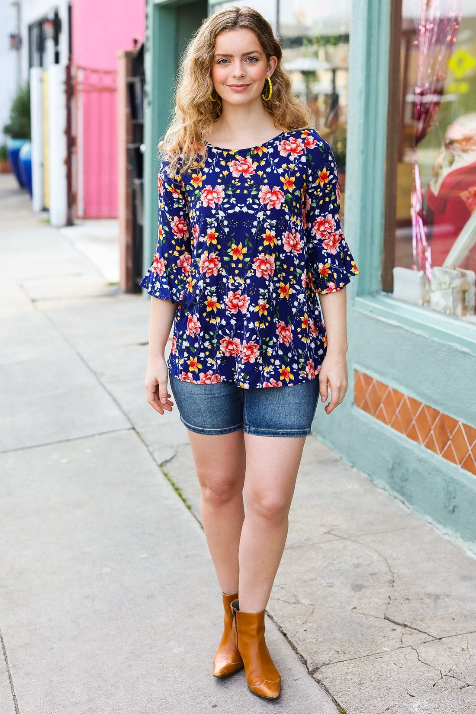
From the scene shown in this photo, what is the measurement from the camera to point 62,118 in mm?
12008

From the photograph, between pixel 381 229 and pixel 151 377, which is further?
pixel 381 229

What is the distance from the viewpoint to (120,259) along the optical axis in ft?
27.2

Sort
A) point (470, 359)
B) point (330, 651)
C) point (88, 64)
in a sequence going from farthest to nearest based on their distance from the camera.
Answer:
point (88, 64)
point (470, 359)
point (330, 651)

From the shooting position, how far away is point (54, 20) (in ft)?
47.9

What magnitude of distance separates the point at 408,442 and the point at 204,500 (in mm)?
1478

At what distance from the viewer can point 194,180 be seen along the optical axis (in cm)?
226

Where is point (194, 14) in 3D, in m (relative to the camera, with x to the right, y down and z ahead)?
(-0.38, -3.00, 7.21)

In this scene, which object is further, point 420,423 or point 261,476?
point 420,423

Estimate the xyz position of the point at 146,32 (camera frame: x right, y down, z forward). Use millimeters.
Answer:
(-820, -2892, 7348)

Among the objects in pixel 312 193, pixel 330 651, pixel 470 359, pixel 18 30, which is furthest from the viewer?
pixel 18 30

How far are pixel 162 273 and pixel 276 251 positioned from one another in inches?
13.9

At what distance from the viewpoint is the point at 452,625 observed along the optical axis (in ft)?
9.39

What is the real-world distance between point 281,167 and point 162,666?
5.31 feet

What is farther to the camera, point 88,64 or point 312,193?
point 88,64

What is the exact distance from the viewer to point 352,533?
353cm

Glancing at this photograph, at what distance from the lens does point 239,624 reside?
251 centimetres

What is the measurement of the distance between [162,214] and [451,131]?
2059 millimetres

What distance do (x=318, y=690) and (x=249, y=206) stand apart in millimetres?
1477

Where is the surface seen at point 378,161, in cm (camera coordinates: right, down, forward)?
(68, -95, 398)

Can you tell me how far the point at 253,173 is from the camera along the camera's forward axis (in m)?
2.22

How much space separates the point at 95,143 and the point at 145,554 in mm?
10726

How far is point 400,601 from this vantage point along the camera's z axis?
3.01 m
